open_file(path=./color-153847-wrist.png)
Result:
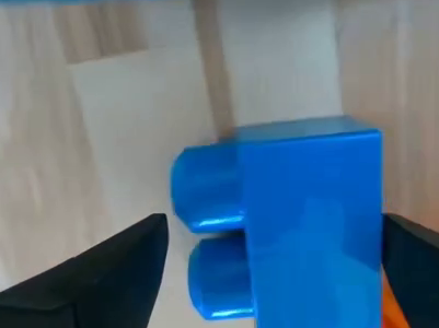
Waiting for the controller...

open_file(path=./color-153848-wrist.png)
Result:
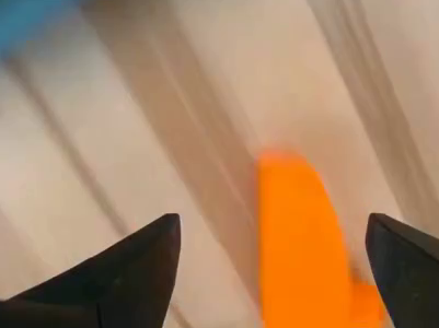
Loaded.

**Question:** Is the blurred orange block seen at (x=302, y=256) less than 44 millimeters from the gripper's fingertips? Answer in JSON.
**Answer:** {"answer": false}

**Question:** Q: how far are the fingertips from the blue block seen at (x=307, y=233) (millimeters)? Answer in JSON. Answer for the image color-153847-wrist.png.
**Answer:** {"answer_mm": 13}

